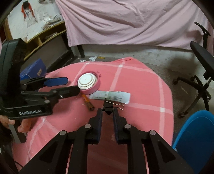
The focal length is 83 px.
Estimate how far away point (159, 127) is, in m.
0.10
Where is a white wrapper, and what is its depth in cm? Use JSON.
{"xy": [111, 96], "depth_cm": 15.7}
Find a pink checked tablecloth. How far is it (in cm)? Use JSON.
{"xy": [140, 85], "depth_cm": 16.2}
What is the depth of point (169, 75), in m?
0.75
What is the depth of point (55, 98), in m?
0.10
